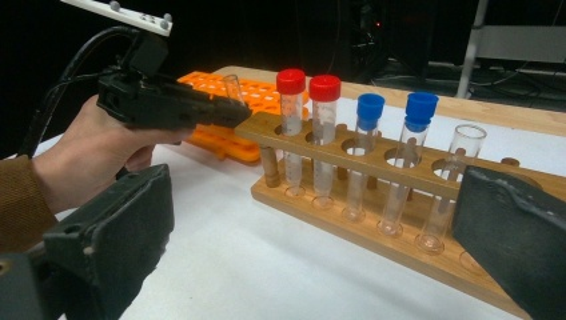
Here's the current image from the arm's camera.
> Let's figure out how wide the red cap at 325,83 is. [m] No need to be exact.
Around 0.02 m
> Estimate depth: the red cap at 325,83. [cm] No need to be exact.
Around 18 cm
